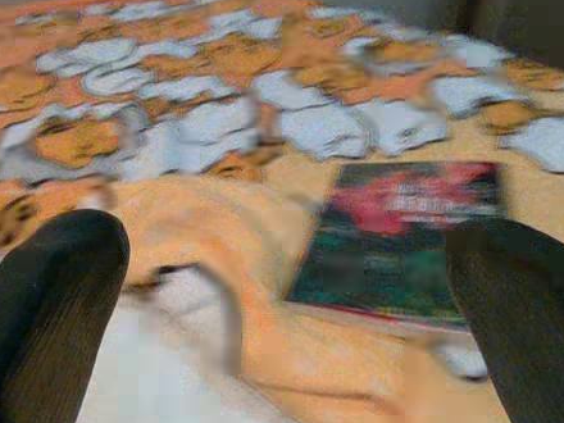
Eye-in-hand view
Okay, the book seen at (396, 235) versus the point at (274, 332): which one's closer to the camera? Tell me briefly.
Closer: the point at (274, 332)
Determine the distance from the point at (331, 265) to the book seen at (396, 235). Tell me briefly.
I get 5.9 cm.
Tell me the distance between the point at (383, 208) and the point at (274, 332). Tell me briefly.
16.0 cm or so.
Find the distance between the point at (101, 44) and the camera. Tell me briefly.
It's about 82.9 cm away.
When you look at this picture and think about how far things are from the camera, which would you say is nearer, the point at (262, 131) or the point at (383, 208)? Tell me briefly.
The point at (383, 208) is closest.
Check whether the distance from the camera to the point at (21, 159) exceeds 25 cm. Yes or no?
yes
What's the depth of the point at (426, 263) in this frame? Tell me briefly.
Roughly 36.0 cm.
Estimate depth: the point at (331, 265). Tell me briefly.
It's 36.8 cm away.
